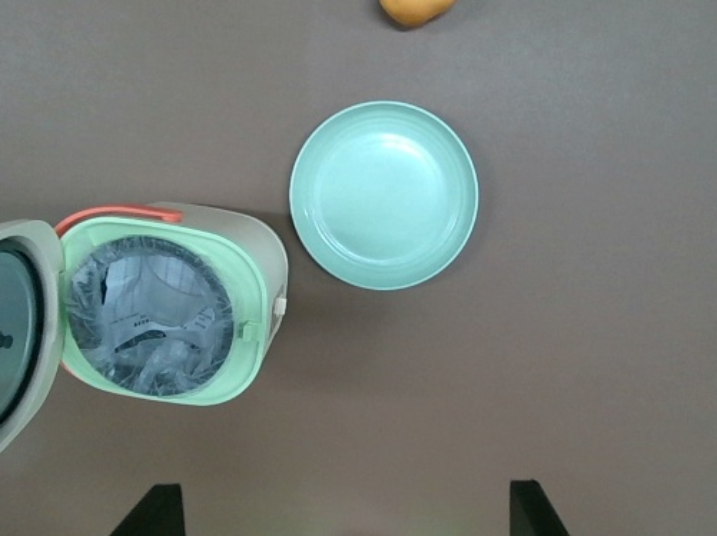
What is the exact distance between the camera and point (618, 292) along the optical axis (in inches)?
24.23

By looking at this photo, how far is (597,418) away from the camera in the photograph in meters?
0.652

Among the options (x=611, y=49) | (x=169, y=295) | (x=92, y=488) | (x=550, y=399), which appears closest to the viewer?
(x=169, y=295)

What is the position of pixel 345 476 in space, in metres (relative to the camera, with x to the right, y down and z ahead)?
(-0.016, 0.265, 0.692)

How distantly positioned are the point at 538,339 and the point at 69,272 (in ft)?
1.603

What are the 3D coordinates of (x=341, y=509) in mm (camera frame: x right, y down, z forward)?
(-22, 313, 704)

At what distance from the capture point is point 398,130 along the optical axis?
22.95 inches

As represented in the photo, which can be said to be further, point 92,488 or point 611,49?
point 92,488

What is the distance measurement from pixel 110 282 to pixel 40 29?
0.306m

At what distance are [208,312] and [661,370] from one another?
0.521 metres

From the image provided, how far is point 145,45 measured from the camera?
0.589 meters

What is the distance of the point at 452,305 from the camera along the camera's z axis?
0.631 meters

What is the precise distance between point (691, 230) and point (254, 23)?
52.2cm

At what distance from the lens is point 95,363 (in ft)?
1.604

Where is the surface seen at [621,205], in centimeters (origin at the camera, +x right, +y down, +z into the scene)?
(29.0, -6.9, 59.3)

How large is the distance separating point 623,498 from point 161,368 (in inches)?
22.92

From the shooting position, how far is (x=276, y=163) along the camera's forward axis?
0.608m

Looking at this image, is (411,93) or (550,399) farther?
(550,399)

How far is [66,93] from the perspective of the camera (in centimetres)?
60.6

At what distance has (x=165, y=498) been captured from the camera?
0.128 meters

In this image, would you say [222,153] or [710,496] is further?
[710,496]

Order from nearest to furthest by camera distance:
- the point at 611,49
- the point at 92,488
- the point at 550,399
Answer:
the point at 611,49 → the point at 550,399 → the point at 92,488

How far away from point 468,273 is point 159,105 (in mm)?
382
